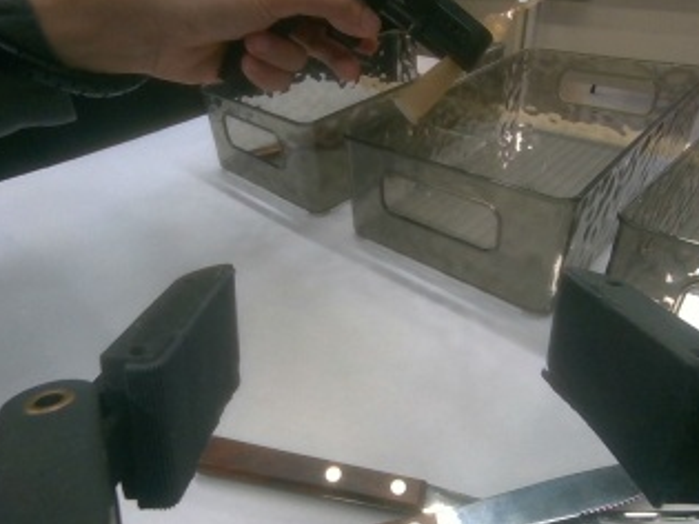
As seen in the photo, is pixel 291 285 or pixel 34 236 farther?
pixel 34 236

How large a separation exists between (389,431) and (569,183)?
0.27m

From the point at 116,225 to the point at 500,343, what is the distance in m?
0.31

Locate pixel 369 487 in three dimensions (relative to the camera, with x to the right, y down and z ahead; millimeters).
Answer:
(8, 90, 192)

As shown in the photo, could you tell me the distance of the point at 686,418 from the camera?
6.7 cm

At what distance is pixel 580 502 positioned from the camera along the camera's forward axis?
182 mm

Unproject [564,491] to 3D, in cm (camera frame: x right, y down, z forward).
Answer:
(8.4, 8.9, 18.6)

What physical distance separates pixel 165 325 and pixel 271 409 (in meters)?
0.17

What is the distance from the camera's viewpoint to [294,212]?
389 mm

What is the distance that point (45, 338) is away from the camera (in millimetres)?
293

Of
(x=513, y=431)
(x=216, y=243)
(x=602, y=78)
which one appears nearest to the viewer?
(x=513, y=431)

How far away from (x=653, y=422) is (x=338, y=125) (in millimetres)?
305

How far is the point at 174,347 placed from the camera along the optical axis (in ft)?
0.22

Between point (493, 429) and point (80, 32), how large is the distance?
0.897 feet

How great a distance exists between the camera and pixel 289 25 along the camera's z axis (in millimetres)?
260

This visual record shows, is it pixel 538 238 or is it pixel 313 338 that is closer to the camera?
pixel 538 238

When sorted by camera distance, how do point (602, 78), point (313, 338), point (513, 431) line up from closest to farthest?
point (513, 431) < point (313, 338) < point (602, 78)

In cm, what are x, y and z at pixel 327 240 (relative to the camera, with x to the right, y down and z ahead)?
(-1.6, -1.5, 35.2)

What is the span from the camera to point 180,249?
359 mm

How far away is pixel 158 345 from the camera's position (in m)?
0.07

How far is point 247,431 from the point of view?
228 millimetres

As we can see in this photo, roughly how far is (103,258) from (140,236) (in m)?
0.03

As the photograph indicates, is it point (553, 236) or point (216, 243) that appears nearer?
point (553, 236)
